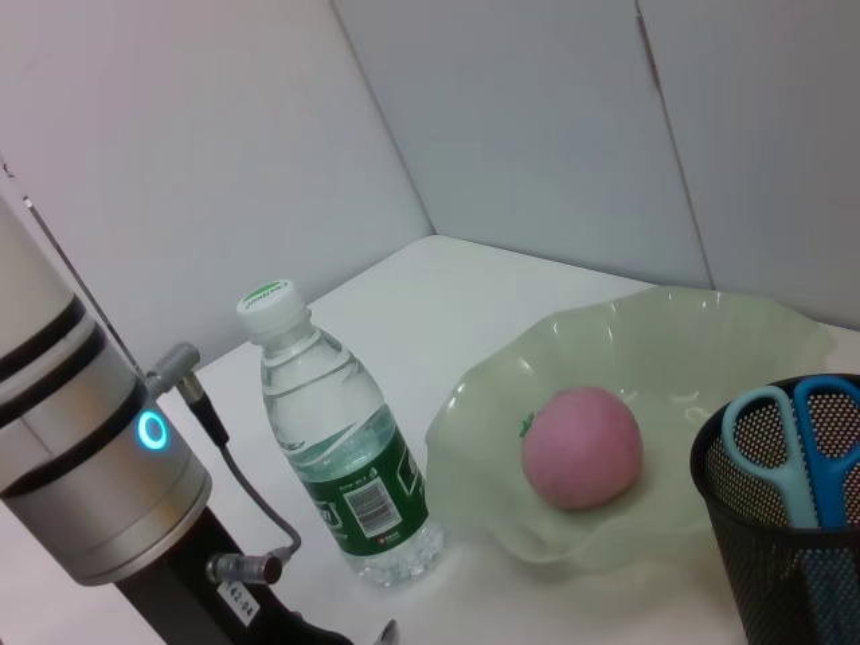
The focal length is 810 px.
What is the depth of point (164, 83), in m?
0.79
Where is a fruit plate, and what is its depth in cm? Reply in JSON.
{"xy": [753, 337], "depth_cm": 46.1}
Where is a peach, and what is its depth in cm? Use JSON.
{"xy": [581, 448], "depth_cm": 41.9}
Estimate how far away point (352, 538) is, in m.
0.44
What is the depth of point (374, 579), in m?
0.45
